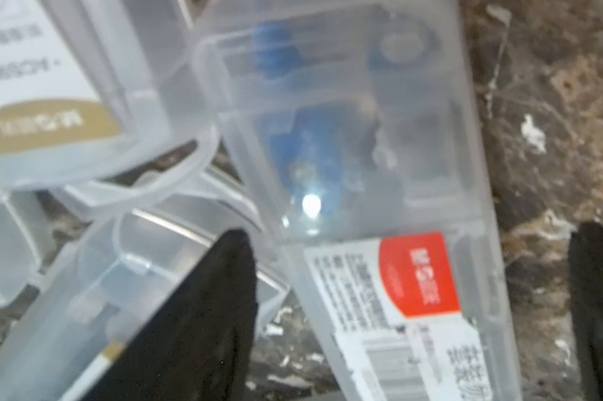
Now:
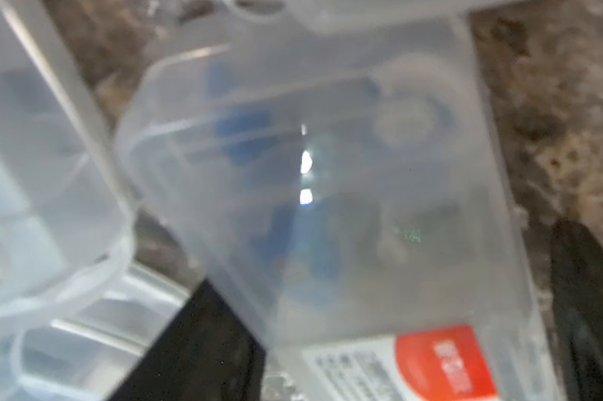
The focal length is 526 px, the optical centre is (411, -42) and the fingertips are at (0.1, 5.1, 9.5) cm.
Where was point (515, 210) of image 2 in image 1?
[532, 132]
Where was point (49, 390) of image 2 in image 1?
[143, 266]
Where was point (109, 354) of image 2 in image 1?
[187, 244]
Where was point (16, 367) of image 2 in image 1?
[117, 245]
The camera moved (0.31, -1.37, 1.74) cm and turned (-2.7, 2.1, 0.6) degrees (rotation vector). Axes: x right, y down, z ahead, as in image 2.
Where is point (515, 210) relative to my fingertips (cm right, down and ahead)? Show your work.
In image 1: (532, 132)
Lens distortion: small
Without the rotation = (532, 132) rotated by (2.7, -2.1, -0.6) degrees = (512, 103)
Parallax in y = 103 - 210 = -107 px
Pixels from centre = 103 - (-42) = 145 px
Depth = (focal length * move down - pixels from centre * move ahead) / parallax = (526 * (-1.37) - 145 * 1.74) / (-107) = (-720.62 - 252.3) / (-107) = -972.92 / (-107) = 9.1 cm
Right of the camera ≈ 1.8 cm
Down from the camera ≈ 4.1 cm
Offset = (right, down, depth) - fingertips = (1.8, 4.1, 9.1) - (0.1, 5.1, 9.5) = (1.7, -1.0, -0.4) cm
Between the fingers? maybe
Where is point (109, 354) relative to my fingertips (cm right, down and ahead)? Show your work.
In image 1: (187, 244)
Lens distortion: small
Without the rotation = (187, 244) rotated by (2.7, -2.1, -0.6) degrees = (173, 219)
Parallax in y = 219 - 354 = -135 px
Pixels from centre = 219 - (-42) = 261 px
Depth = (focal length * move down - pixels from centre * move ahead) / parallax = (526 * (-1.37) - 261 * 1.74) / (-135) = (-720.62 - 454.14) / (-135) = -1174.76 / (-135) = 8.7 cm
Right of the camera ≈ -5.0 cm
Down from the camera ≈ 6.2 cm
Offset = (right, down, depth) - fingertips = (-5.0, 6.2, 8.7) - (0.1, 5.1, 9.5) = (-5.1, 1.1, -0.8) cm
Between the fingers? no
